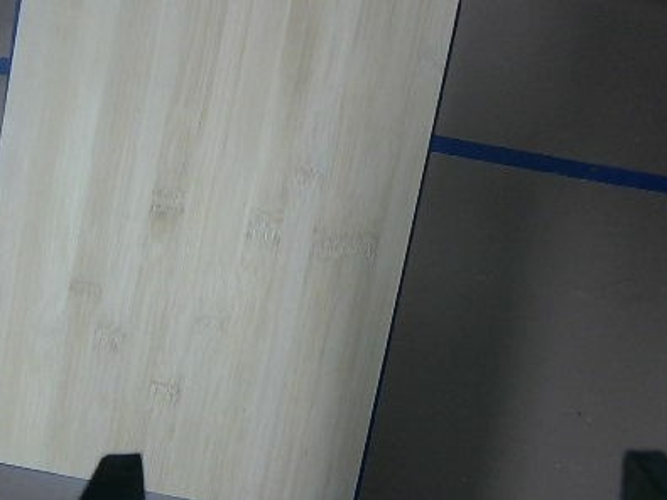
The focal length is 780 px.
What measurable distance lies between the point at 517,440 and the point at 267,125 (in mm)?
245

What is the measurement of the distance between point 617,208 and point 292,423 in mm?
232

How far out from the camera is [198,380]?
477 mm

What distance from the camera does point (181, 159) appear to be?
45.1 centimetres

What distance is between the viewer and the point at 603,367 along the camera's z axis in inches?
19.00

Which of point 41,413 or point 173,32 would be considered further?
point 41,413

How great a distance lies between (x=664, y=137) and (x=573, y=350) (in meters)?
0.14

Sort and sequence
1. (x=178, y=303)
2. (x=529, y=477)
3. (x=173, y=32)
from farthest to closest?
1. (x=529, y=477)
2. (x=178, y=303)
3. (x=173, y=32)

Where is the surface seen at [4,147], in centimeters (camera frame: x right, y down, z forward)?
(-19.2, -6.0, 45.0)

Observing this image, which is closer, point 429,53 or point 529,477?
point 429,53

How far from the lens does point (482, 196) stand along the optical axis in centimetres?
46.3

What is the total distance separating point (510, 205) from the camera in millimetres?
463

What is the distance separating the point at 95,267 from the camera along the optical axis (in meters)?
0.46

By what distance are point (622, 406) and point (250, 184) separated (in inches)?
10.33

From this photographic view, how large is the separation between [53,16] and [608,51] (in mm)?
320

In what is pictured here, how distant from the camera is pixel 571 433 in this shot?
492mm

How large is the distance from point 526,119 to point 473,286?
10.4 cm

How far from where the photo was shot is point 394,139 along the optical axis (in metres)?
0.45

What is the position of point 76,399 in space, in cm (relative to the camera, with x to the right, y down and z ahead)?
(-15.5, 9.0, 47.8)

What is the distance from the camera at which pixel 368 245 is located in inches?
18.23

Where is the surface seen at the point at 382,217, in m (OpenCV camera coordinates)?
(0.029, -0.020, 0.460)

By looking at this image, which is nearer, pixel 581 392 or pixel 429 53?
pixel 429 53

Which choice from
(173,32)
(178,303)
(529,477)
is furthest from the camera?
(529,477)
